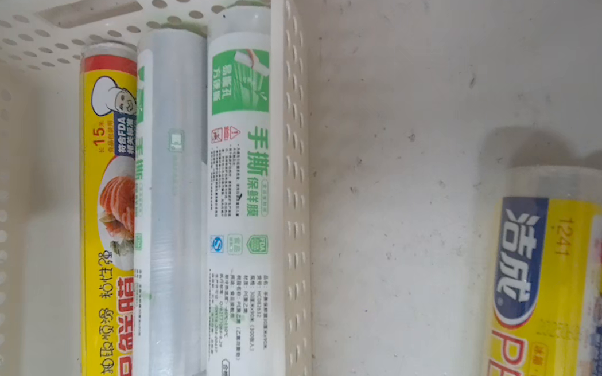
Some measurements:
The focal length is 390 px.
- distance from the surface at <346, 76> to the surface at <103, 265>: 7.3 inches
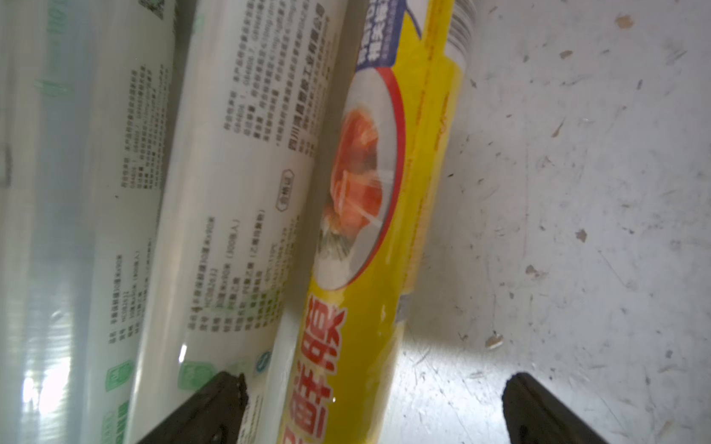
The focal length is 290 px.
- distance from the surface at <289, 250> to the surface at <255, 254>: 0.5 inches
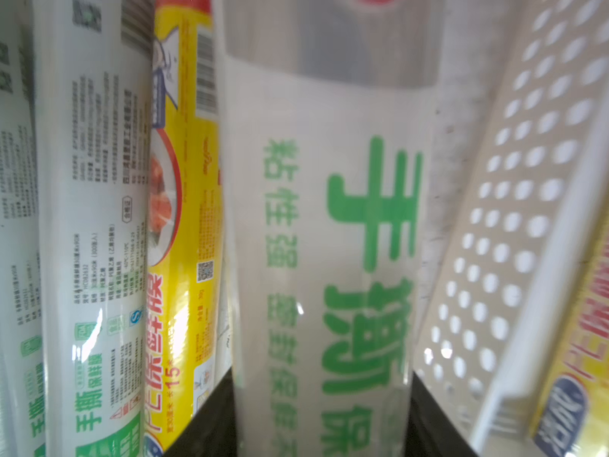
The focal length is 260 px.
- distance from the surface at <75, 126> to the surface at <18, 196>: 2.7 inches
